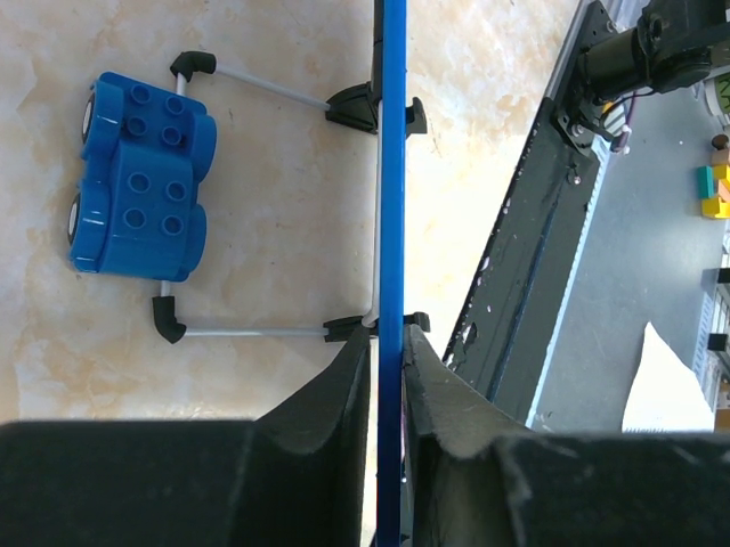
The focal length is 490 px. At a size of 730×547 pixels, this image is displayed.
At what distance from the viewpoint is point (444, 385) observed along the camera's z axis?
0.096 meters

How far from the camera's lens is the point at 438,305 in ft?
1.279

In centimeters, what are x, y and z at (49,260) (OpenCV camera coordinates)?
(-14.5, -0.6, 23.2)

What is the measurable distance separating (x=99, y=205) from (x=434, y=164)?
9.97 inches

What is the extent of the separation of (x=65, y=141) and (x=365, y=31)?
0.710ft

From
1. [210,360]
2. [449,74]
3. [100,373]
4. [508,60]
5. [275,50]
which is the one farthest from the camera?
[508,60]

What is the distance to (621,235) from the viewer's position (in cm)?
58.4

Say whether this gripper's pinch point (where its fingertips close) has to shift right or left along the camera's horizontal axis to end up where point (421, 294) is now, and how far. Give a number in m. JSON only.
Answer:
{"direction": "right", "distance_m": 0.037}

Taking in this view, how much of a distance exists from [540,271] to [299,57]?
0.297 metres

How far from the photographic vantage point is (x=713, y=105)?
815mm

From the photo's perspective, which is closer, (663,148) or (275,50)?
(275,50)

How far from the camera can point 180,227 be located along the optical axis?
23.0 centimetres

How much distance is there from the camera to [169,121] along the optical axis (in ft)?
0.803

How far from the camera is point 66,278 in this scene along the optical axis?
0.236 meters

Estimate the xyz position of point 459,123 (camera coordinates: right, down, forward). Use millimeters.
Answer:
(80, -128, 416)

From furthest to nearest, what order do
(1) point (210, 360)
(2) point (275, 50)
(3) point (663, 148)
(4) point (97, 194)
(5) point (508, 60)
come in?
1. (3) point (663, 148)
2. (5) point (508, 60)
3. (2) point (275, 50)
4. (1) point (210, 360)
5. (4) point (97, 194)

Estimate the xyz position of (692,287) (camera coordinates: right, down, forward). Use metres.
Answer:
(0.502, 0.022, 0.727)

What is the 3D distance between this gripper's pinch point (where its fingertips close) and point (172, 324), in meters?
0.150

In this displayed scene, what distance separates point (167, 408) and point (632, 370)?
21.29 inches

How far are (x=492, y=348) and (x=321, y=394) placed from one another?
356 millimetres

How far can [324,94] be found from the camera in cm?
33.1

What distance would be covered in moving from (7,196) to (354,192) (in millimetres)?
194

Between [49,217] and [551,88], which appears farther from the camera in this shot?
[551,88]

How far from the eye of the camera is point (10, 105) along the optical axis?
0.743 feet

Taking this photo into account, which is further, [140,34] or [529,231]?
[529,231]

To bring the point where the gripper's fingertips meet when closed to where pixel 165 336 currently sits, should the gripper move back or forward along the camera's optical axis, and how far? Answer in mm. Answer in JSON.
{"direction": "forward", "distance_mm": 108}

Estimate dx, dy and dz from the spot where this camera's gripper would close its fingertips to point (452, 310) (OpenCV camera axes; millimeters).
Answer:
(65, 11, 250)
